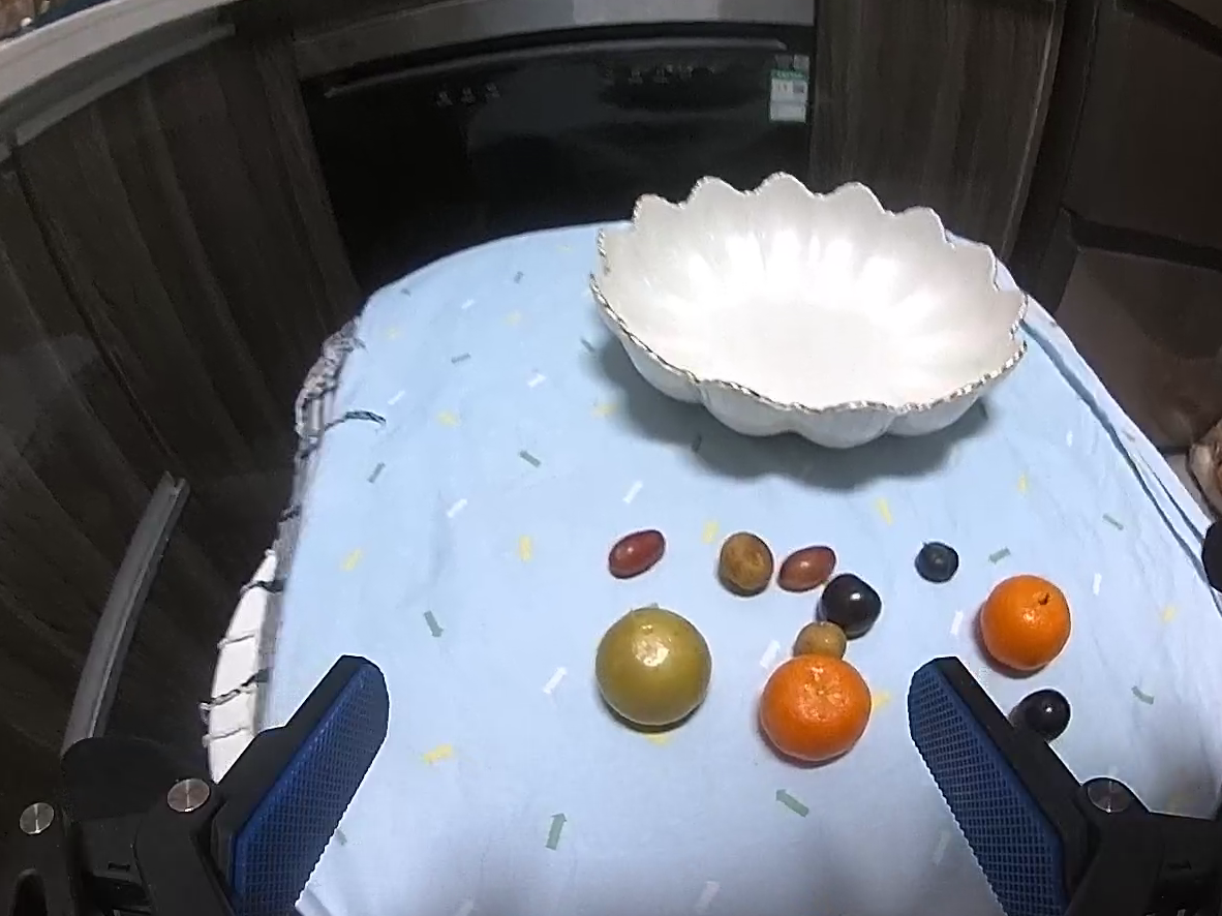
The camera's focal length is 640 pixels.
Input: checking depth order, the light blue cloth or the empty white scalloped bowl nearer the camera?
Options: the light blue cloth | the empty white scalloped bowl
Output: the light blue cloth
Input: Distance between the black oven at column 562, row 120 and the light blue cloth at column 551, row 862 please
Options: 142.7 cm | 69.8 cm
Output: 69.8 cm
Input: I'd like to know the distance between the yellow-green round fruit at column 652, row 669 and the empty white scalloped bowl at column 806, row 316.
Options: 219.1 cm | 30.6 cm | 58.9 cm | 113.7 cm
Output: 30.6 cm
Input: Which has more distance from the camera: the black oven or the yellow-green round fruit?
Options: the black oven | the yellow-green round fruit
Output: the black oven
Input: Would you mind estimating how wide the yellow-green round fruit is?
Options: 10.2 cm | 4.7 cm
Output: 4.7 cm
